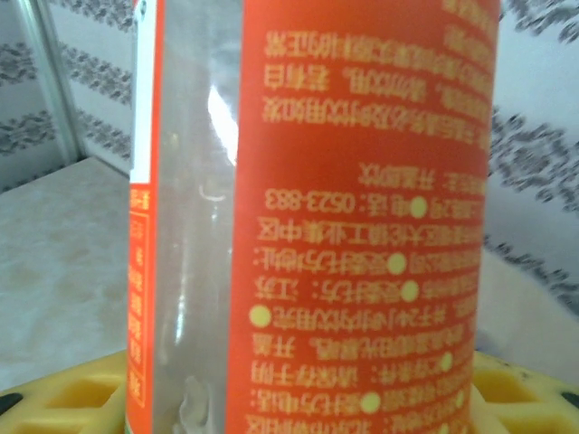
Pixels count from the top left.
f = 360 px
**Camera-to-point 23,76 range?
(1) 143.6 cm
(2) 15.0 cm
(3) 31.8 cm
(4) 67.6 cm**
4

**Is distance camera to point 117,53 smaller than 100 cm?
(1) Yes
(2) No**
1

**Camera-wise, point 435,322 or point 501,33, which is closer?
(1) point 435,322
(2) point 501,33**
1

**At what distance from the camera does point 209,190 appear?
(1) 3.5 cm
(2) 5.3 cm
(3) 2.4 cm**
2

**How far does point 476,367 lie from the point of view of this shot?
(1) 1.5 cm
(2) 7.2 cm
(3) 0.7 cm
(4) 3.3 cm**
2

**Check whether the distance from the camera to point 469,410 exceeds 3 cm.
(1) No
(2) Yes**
2

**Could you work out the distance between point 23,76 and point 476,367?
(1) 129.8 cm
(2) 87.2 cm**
2

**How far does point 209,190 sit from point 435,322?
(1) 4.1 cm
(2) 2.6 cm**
1

